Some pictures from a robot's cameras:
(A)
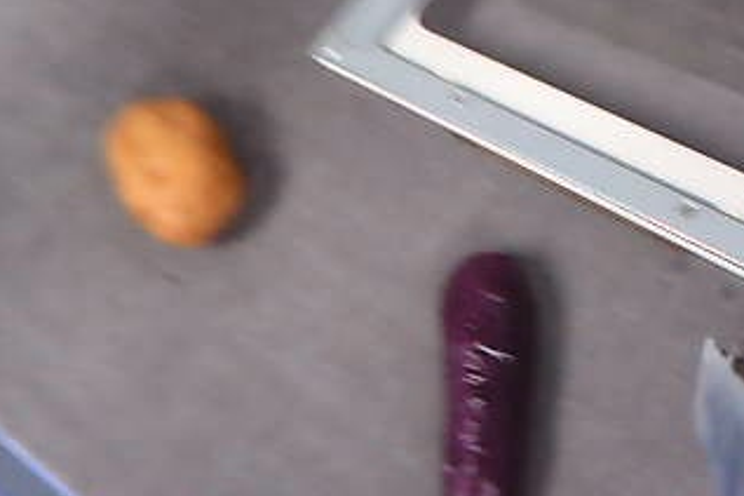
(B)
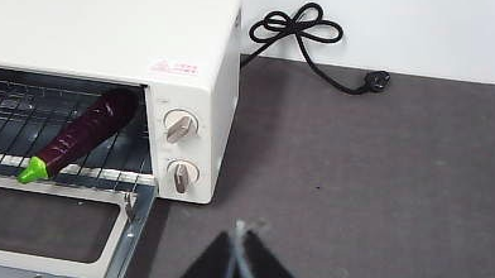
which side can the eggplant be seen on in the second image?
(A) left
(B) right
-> A
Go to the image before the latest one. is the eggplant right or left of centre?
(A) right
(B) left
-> A
